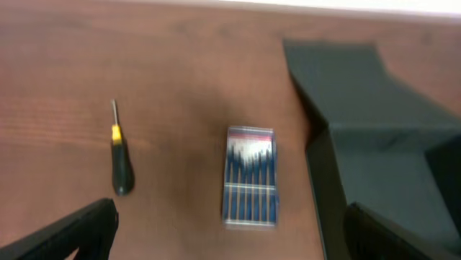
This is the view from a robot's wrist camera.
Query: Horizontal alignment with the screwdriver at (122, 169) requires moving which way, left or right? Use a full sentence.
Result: Measured against the claw, the screwdriver at (122, 169) lies left.
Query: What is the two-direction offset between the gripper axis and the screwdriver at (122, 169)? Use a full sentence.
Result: In the gripper's frame, pointing the fingers straight at the screwdriver at (122, 169) calls for a shift of 5.5 in left and 4.1 in down.
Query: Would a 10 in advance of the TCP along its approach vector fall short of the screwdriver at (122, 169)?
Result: No.
